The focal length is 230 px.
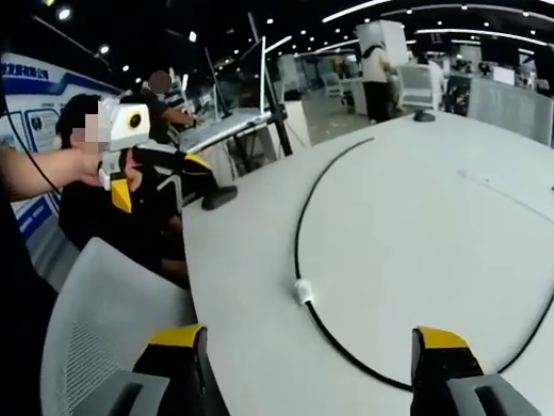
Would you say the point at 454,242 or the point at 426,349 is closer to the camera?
the point at 426,349

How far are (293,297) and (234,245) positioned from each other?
16.4 cm

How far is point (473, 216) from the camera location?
26.9 cm

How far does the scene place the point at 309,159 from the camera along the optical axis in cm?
63.2

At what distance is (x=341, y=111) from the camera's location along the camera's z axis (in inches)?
166.00

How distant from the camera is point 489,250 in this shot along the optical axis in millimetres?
208

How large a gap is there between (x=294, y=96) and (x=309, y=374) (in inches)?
220.95

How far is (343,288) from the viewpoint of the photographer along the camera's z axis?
0.256 metres

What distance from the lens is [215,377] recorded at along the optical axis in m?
0.197

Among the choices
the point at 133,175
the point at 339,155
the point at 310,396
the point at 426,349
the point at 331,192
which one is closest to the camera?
the point at 426,349

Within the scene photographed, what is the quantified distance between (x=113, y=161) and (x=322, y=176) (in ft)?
1.405

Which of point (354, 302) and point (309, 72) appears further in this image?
point (309, 72)

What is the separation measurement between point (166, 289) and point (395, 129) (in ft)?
2.736

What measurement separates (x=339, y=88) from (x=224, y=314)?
15.641 ft

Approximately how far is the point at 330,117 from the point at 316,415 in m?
4.370

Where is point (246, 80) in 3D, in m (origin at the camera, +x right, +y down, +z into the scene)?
(-0.116, -0.448, 0.700)

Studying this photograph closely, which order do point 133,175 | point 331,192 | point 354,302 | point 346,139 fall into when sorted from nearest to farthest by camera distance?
point 354,302
point 133,175
point 331,192
point 346,139

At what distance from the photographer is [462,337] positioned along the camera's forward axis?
143 millimetres

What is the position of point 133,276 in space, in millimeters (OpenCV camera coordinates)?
(-238, 106, 303)

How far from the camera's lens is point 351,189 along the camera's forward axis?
1.443 ft

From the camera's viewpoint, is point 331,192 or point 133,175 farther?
point 331,192

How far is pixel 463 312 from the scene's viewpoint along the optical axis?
16.5 centimetres

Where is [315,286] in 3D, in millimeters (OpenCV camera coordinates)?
(49, 100, 273)
